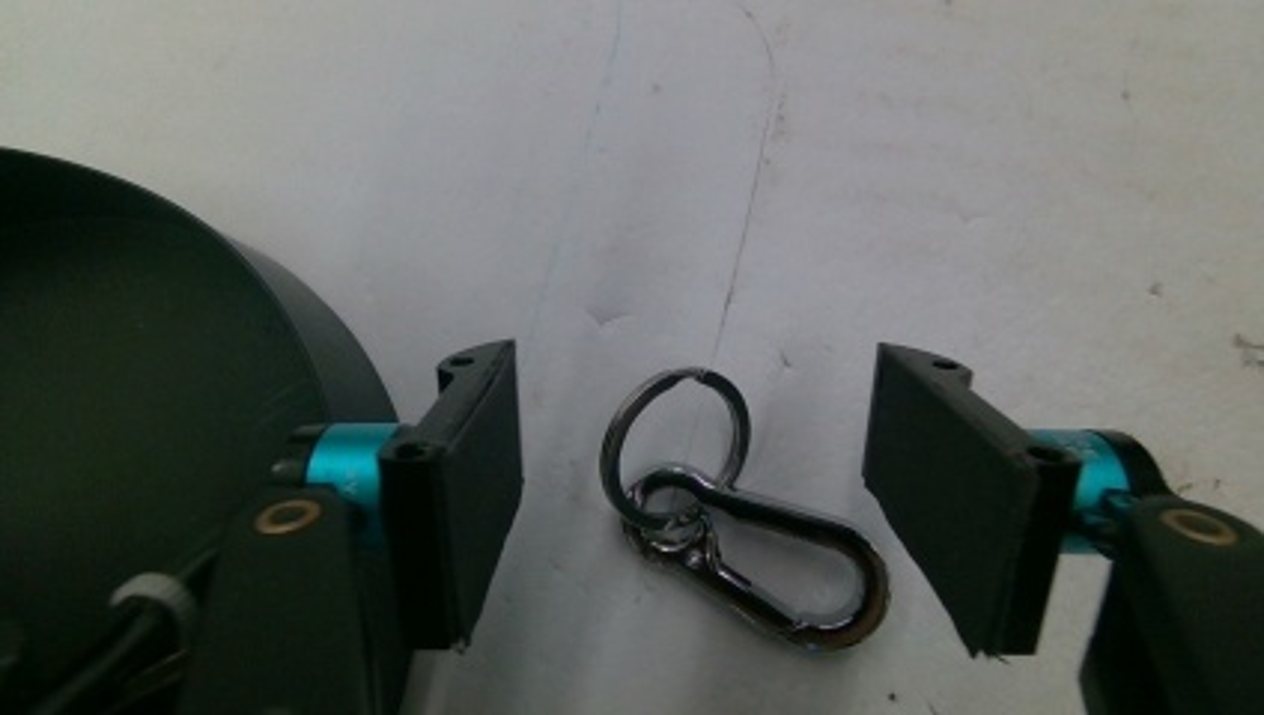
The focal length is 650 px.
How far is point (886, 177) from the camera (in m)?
0.13
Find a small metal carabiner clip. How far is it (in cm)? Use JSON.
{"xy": [672, 537], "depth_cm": 11.7}
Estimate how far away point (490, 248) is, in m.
0.13
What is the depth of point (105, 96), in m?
0.14
